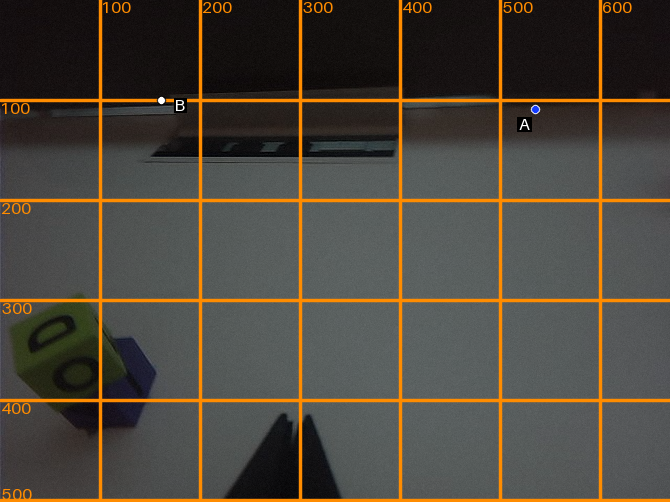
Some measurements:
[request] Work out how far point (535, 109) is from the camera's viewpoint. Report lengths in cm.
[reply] Roughly 66.7 cm
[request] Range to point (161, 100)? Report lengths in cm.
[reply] Roughly 80.7 cm
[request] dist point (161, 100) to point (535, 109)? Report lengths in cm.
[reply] Roughly 59.3 cm
